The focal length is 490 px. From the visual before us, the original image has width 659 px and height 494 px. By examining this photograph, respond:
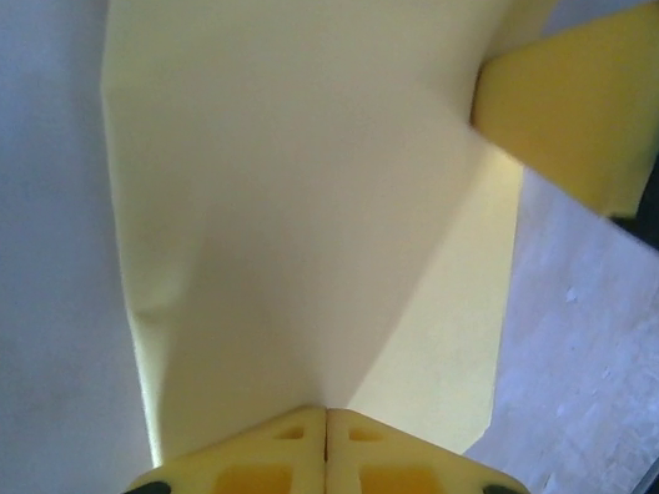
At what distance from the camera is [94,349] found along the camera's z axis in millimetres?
61

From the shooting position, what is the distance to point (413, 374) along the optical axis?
4.42 inches

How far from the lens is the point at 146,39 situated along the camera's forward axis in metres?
0.055

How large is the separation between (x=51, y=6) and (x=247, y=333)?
4.9 cm

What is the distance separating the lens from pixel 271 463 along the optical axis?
0.229 feet

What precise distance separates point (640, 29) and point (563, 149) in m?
0.020

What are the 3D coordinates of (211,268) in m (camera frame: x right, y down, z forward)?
(-0.017, 0.003, 0.069)

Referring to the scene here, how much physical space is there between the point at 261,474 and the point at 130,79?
0.183ft

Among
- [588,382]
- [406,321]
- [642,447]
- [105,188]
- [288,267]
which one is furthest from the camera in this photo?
[642,447]

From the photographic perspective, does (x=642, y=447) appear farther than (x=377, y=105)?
Yes

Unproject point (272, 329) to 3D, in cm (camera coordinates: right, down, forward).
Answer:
(-0.9, 1.4, 8.0)

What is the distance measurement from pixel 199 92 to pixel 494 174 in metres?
0.075

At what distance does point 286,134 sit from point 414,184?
0.032m

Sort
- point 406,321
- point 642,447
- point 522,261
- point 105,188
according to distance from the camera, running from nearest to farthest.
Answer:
1. point 105,188
2. point 406,321
3. point 522,261
4. point 642,447

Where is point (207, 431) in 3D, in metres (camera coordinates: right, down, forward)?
(-0.019, 0.029, 0.076)

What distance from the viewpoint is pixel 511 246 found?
128 mm

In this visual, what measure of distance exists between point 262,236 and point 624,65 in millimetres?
60

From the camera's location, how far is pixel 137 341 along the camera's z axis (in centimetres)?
6.4

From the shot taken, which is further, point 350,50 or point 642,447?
point 642,447

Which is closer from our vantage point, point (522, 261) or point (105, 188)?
point (105, 188)

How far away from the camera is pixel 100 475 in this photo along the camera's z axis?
0.066 meters

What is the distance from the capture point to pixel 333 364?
0.093 m

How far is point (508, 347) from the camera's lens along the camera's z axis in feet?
0.471
